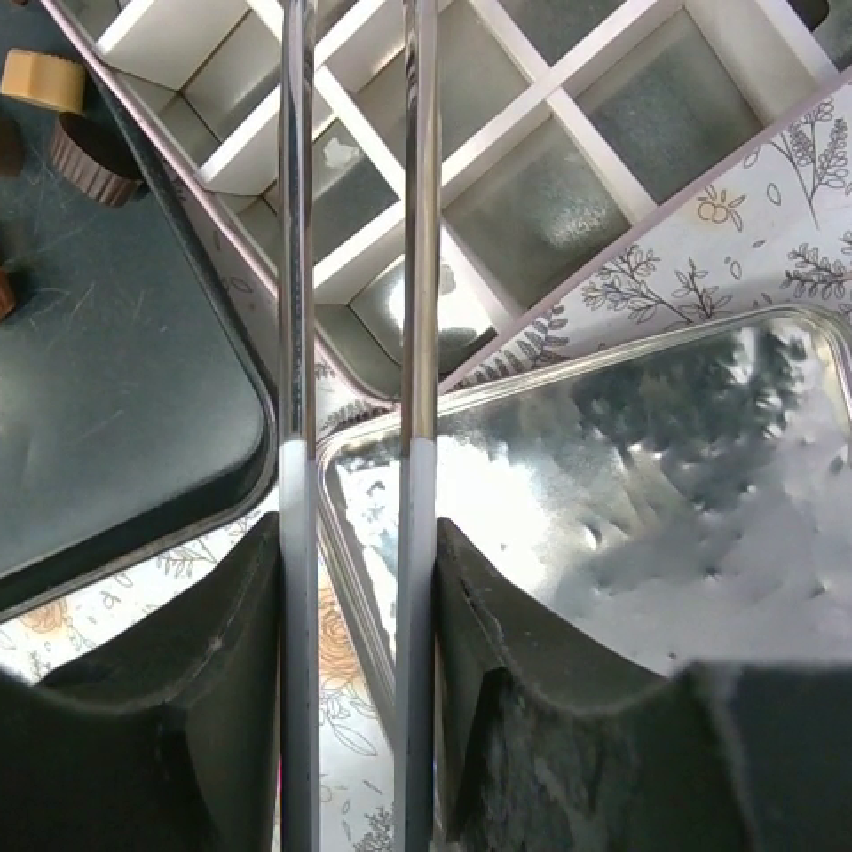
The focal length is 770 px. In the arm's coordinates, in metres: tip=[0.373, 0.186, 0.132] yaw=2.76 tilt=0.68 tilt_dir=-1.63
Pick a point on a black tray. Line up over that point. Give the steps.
Black tray: pixel (77, 421)
Where the gripper would land: (456, 404)
Offset right in the image ≈ -0.154 m
Offset up in the image ≈ -0.013 m
Image right, in the arm's axes = (cos(yaw), sin(yaw)) = (cos(2.76), sin(2.76)) = (-0.928, 0.372)
Image up, in the arm's axes = (-sin(yaw), cos(yaw)) = (-0.372, -0.928)
Move = offset right * image right + offset up * image up = -0.154 * (-0.928, 0.372) + (-0.013) * (-0.372, -0.928) = (0.148, -0.045) m
New position = tip + move = (0.373, 0.186) + (0.148, -0.045) = (0.521, 0.141) m
Length of the move = sqrt(0.148^2 + (-0.045)^2) = 0.155 m
Lined up to begin with (within 0.02 m)? 0.155 >= 0.02, so no
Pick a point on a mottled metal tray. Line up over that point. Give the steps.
Mottled metal tray: pixel (673, 480)
Where the gripper would land: (456, 404)
Offset right in the image ≈ 0.074 m
Offset up in the image ≈ -0.022 m
Image right, in the arm's axes = (cos(yaw), sin(yaw)) = (cos(2.76), sin(2.76)) = (-0.928, 0.372)
Image up, in the arm's axes = (-sin(yaw), cos(yaw)) = (-0.372, -0.928)
Move = offset right * image right + offset up * image up = 0.074 * (-0.928, 0.372) + (-0.022) * (-0.372, -0.928) = (-0.060, 0.048) m
New position = tip + move = (0.373, 0.186) + (-0.060, 0.048) = (0.313, 0.234) m
Length of the move = sqrt((-0.060)^2 + 0.048^2) = 0.077 m
Lined up to begin with (within 0.02 m)? 0.077 >= 0.02, so no
